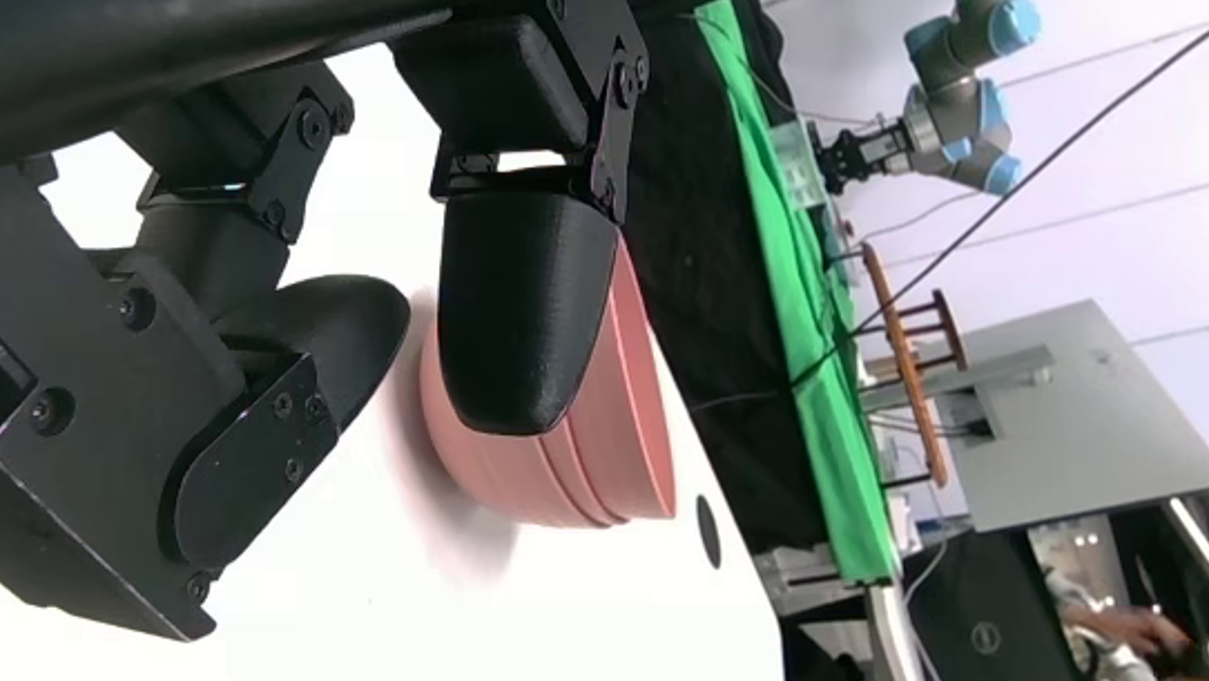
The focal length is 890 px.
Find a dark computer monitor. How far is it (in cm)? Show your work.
Location: (984, 612)
Endpoints: (942, 677), (1060, 628)
Size in the image = √((1060 - 942)² + (677 - 628)²) = 128 px
Real size ≈ 20.0 cm
Depth = focal length × real size / size in the image = 890 × 20.0 / 128 = 139.1 cm
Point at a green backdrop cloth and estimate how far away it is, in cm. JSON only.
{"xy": [810, 300], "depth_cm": 112.1}
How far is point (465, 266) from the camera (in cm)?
14.5
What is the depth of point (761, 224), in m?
1.028
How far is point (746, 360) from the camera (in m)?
1.089
